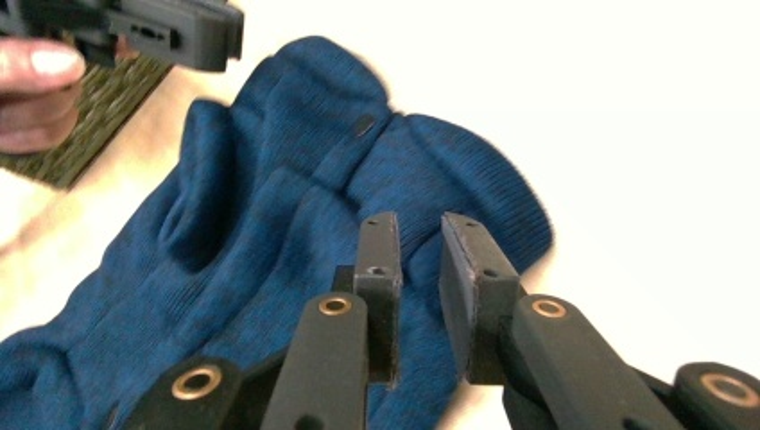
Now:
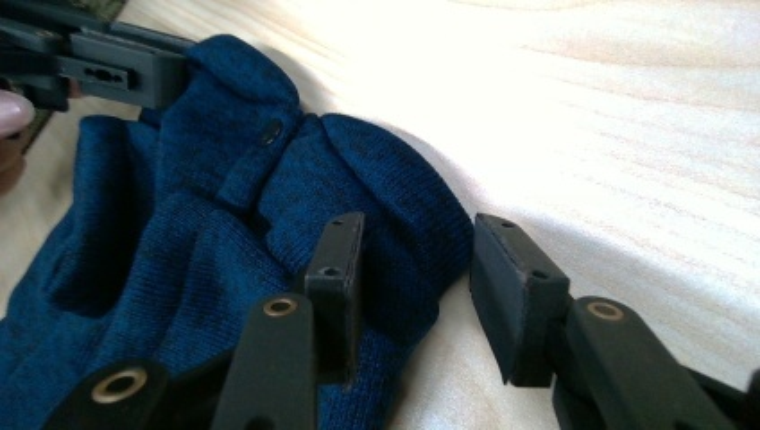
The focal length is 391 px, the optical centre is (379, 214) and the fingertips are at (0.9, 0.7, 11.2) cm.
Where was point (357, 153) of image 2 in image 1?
[446, 147]
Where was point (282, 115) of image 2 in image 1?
[373, 111]
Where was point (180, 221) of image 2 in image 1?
[283, 192]
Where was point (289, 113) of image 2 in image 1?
[379, 110]
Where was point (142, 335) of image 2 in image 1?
[239, 289]
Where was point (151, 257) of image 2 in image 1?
[258, 220]
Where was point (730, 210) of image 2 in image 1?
out of view
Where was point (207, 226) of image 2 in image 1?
[307, 199]
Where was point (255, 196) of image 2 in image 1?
[348, 178]
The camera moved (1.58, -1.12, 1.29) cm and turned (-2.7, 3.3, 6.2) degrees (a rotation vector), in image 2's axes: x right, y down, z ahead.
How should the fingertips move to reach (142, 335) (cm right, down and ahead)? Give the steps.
In image 1: (239, 289)
Lens distortion: small
With the camera's turn undone = (239, 289) rotated by (2.7, -3.3, -6.2) degrees = (223, 288)
Parallax in x = 223 - 142 = 81 px
Pixels from centre = 223 - 379 = -156 px
Depth = (focal length * move right - pixels from centre * move ahead) / parallax = (391 * 1.58 - (-156) * 1.29) / 81 = (617.78 - (-201.24)) / 81 = 819.02 / 81 = 10.1 cm
Right of the camera = (x - centre x) * depth / focal length = (142 - 379) * 10.1 / 391 = -6.1 cm
Down from the camera = (y - centre y) * depth / focal length = (335 - 214) * 10.1 / 391 = 3.1 cm
From the fingertips = (right, down, depth) - fingertips = (-6.1, 3.1, 10.1) - (0.9, 0.7, 11.2) = (-7.0, 2.4, -1.1) cm
Would closing now pinch that exact spot? no
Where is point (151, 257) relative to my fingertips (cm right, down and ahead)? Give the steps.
In image 1: (258, 220)
Lens distortion: small
With the camera's turn undone = (258, 220) rotated by (2.7, -3.3, -6.2) degrees = (233, 216)
Parallax in x = 233 - 151 = 82 px
Pixels from centre = 233 - 379 = -146 px
Depth = (focal length * move right - pixels from centre * move ahead) / parallax = (391 * 1.58 - (-146) * 1.29) / 82 = (617.78 - (-188.34)) / 82 = 806.12 / 82 = 9.8 cm
Right of the camera = (x - centre x) * depth / focal length = (151 - 379) * 9.8 / 391 = -5.7 cm
Down from the camera = (y - centre y) * depth / focal length = (257 - 214) * 9.8 / 391 = 1.1 cm
From the fingertips = (right, down, depth) - fingertips = (-5.7, 1.1, 9.8) - (0.9, 0.7, 11.2) = (-6.6, 0.4, -1.4) cm
Would closing now pinch that exact spot? no
